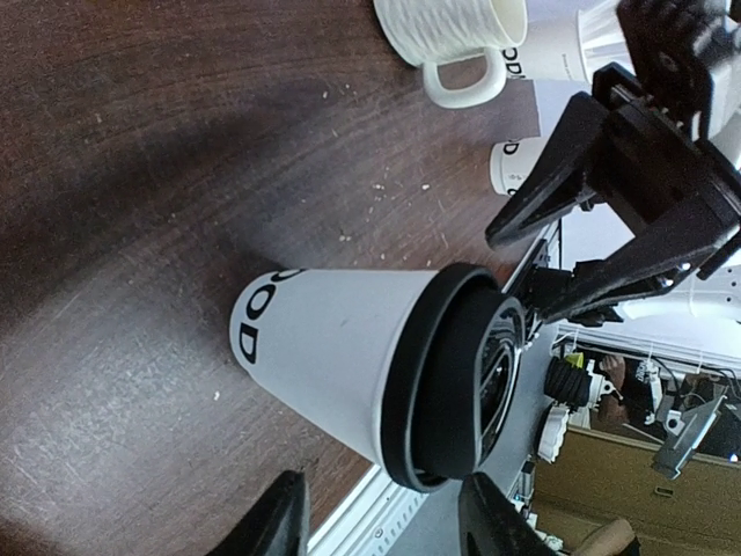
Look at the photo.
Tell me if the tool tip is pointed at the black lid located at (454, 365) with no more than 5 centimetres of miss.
yep
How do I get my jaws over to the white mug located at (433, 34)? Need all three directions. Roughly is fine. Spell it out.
right: three centimetres; up: fifteen centimetres; forward: twenty-one centimetres
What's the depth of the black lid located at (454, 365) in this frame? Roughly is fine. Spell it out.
eleven centimetres
